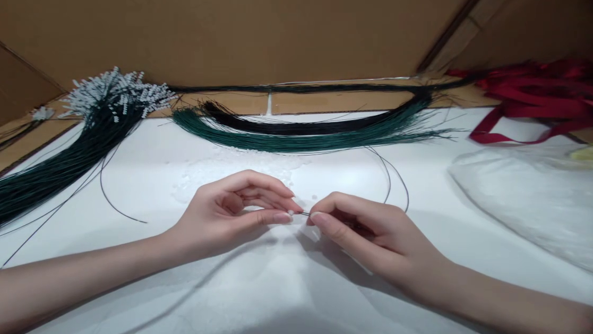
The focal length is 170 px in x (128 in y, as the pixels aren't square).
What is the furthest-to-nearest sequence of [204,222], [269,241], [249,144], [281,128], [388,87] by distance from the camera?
[388,87], [281,128], [249,144], [269,241], [204,222]

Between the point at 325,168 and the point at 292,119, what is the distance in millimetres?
159

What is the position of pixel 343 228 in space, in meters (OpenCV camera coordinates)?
(0.035, 0.064, 0.137)

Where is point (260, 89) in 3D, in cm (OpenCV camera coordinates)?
(-9.2, -25.5, 41.5)

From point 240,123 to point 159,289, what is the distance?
31.8 cm

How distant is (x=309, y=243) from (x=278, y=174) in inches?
4.58

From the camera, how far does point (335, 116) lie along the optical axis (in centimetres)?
34.6

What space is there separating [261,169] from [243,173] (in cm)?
10.4

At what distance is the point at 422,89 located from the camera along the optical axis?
0.411 m

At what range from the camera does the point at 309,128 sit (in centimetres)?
30.3

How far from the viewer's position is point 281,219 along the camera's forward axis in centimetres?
14.1

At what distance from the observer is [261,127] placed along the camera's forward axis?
1.002 feet

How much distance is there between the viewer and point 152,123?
30.9 cm

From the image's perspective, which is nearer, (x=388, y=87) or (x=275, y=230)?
(x=275, y=230)

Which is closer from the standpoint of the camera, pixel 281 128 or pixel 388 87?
pixel 281 128

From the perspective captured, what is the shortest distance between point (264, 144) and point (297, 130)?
0.235 feet

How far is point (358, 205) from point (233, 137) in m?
0.228

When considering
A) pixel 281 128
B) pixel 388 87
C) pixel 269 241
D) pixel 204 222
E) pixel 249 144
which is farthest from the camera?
pixel 388 87

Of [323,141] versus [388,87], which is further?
[388,87]

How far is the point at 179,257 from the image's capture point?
0.113 m

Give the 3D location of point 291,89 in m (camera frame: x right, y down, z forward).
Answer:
(-0.015, -0.245, 0.416)

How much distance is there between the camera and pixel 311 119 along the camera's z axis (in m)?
0.336

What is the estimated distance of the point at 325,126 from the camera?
31.2cm
